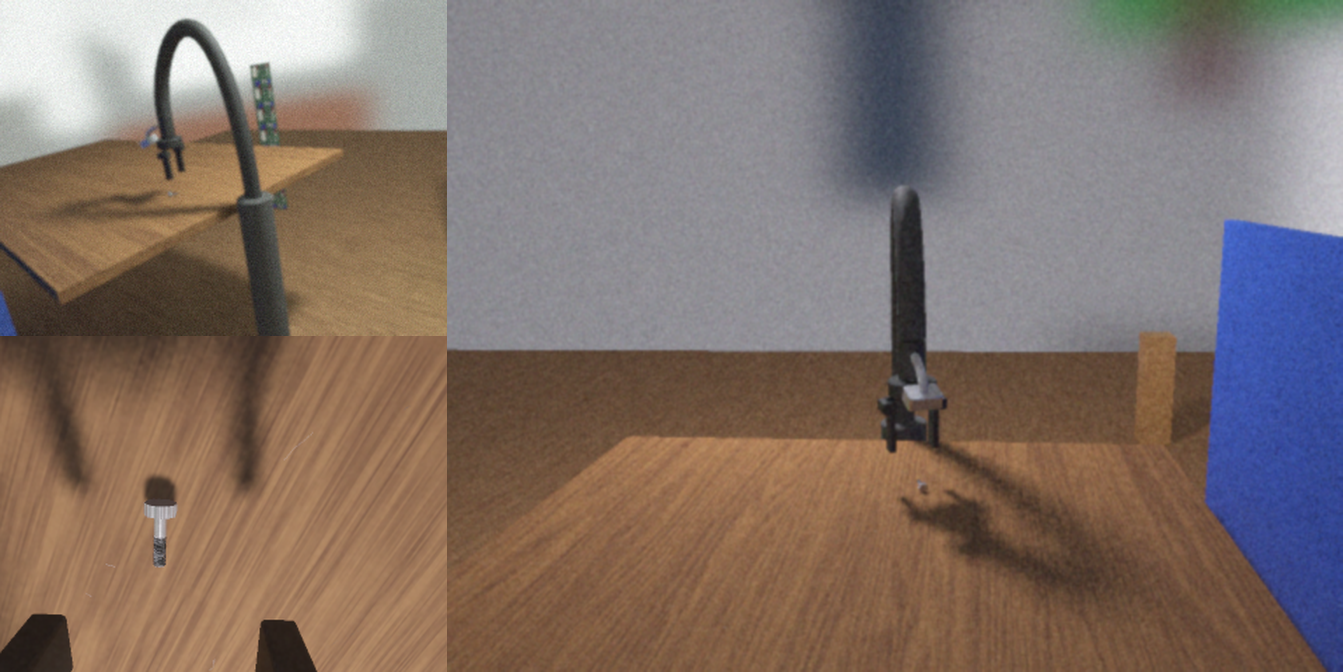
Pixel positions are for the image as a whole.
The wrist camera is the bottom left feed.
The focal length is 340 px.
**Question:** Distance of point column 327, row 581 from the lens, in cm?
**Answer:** About 17.3 cm from the camera.

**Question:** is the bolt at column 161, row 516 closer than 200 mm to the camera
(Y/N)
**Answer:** Y.

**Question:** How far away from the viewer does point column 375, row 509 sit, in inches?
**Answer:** The camera is 6.5 in from point column 375, row 509.

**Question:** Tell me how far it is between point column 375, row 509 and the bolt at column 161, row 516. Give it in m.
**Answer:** Best guess: 0.099 m.

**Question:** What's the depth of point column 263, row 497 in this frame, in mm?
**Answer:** Its depth is about 161 mm.

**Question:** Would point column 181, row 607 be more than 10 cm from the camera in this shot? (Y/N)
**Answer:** Y.

